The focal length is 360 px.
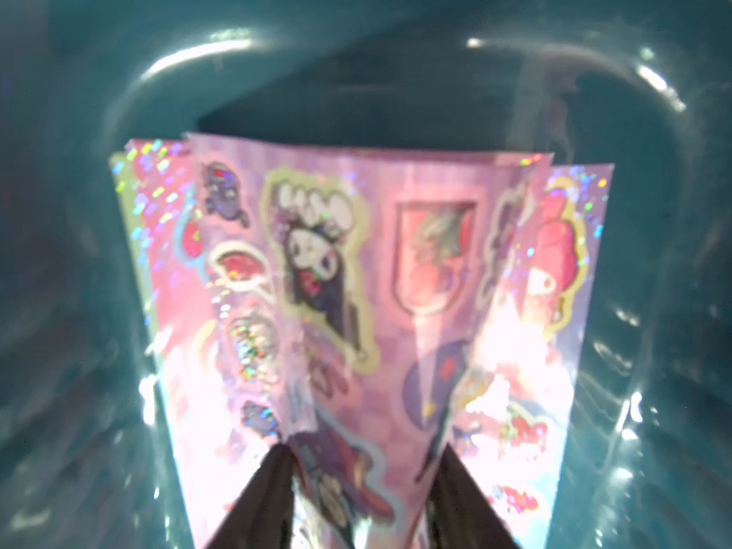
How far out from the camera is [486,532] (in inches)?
2.62

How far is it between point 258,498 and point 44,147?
2.92 inches

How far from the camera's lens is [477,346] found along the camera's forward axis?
3.35 inches

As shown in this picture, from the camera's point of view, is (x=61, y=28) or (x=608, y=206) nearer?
(x=61, y=28)

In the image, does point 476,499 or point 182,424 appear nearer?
point 476,499

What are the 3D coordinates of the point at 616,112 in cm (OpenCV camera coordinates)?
(4.8, -2.9, 6.8)

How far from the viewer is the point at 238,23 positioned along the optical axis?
2.36 inches

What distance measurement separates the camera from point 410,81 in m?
0.06

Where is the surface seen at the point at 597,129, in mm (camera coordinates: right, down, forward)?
(45, -26, 69)

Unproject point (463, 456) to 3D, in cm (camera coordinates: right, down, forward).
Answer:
(2.6, 4.5, 9.7)

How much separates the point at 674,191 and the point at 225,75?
90mm

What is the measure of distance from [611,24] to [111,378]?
123 millimetres

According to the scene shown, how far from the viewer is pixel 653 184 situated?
0.235 feet

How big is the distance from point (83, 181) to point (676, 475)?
147 mm

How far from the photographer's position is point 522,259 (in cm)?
7.8

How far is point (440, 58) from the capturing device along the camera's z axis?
6.3 cm

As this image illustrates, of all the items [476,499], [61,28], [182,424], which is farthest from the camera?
[182,424]

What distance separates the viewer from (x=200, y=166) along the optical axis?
6.8 cm

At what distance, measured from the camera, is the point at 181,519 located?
10.9 cm

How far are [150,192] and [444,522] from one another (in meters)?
0.09

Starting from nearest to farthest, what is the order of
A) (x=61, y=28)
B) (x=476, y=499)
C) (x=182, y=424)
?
(x=61, y=28)
(x=476, y=499)
(x=182, y=424)

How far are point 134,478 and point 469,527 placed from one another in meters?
0.09
